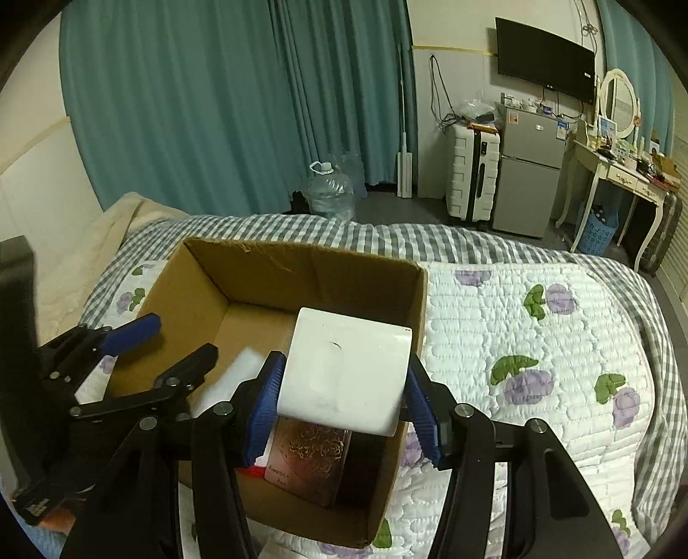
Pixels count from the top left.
| nearest pick (the spot at (124, 311), the spot at (272, 475)) | the spot at (272, 475) |
| camera proximity the spot at (554, 246) vs the spot at (235, 324) | the spot at (235, 324) |
| the spot at (490, 368) depth from viewpoint | 21.8 cm |
| camera depth of the spot at (393, 133) | 168.2 cm |
| the spot at (504, 172) camera distance | 119.5 cm |
